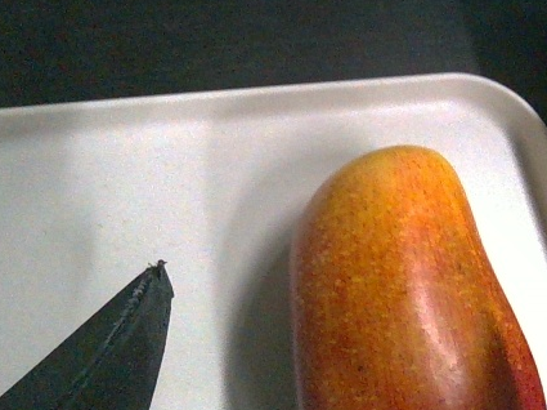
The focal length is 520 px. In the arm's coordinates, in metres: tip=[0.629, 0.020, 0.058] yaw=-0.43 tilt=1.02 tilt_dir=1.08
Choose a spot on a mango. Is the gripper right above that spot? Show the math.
Mango: pixel (412, 315)
Going straight down, the gripper lands at: (369, 307)
Gap right in the image ≈ 0.009 m
Gap up in the image ≈ -0.001 m
Image right, in the arm's axes = (cos(yaw), sin(yaw)) = (cos(-0.43), sin(-0.43)) = (0.909, -0.417)
Image up, in the arm's axes = (-sin(yaw), cos(yaw)) = (0.417, 0.909)
Move = gap right · image right + gap up · image up = 0.009 · (0.909, -0.417) + (-0.001) · (0.417, 0.909) = (0.008, -0.005) m
Target = tip + move = (0.629, 0.020) + (0.008, -0.005) = (0.637, 0.015) m
Distance to move = √(0.008² + (-0.005)²) = 0.009 m
Lined up (within 0.02 m)? 0.009 < 0.02, so yes
